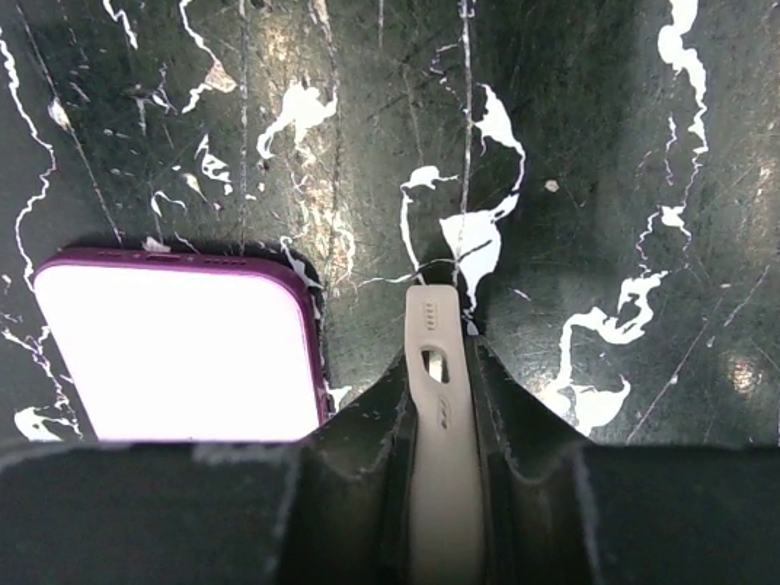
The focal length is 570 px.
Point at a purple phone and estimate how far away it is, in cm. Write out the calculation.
Position in the image: (186, 347)
Endpoints: (56, 344), (317, 346)
Size in pixels = sqrt((317 - 56)**2 + (346 - 344)**2) = 261 px
Actual size ~ 7.1 cm
Distance = focal length * actual size / size in pixels = 570 * 7.1 / 261 = 15.5 cm
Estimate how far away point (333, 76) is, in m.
0.12
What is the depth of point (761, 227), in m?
0.13
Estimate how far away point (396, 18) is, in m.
0.11
